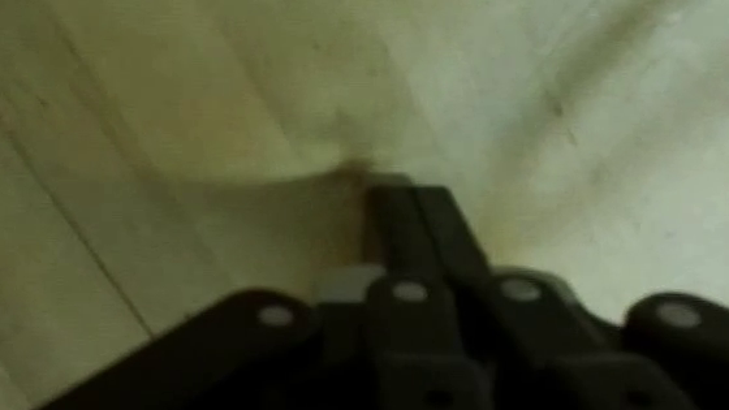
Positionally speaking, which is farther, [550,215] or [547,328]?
[550,215]

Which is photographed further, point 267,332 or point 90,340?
point 90,340

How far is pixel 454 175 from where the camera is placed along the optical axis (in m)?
0.178

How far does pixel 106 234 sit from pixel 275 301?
0.208 feet

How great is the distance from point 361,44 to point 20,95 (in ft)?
0.201

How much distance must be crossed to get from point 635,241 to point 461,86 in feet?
0.146

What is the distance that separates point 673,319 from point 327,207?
0.069 metres

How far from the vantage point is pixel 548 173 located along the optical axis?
0.589ft

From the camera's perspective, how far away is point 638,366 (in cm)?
10.8

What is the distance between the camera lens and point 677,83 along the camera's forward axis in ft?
0.582

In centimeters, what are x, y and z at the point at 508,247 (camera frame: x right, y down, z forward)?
(2.6, 0.8, 18.3)

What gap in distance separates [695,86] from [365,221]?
6.3 cm

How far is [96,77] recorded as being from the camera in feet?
0.537

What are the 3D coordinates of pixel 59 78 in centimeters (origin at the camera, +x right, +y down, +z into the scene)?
(-5.4, -2.2, 16.3)

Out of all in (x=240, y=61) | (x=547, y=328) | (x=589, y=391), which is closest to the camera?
(x=589, y=391)

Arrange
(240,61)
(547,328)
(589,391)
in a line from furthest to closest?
(240,61), (547,328), (589,391)

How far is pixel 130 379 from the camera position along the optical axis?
0.345 feet

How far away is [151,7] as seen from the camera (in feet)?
0.529

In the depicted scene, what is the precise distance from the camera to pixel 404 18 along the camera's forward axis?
0.168 metres

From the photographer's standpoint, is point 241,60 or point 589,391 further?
point 241,60

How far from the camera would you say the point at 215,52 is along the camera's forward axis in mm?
165

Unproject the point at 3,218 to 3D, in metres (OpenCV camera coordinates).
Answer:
(-0.067, 0.003, 0.169)

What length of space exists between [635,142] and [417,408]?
9.8 centimetres
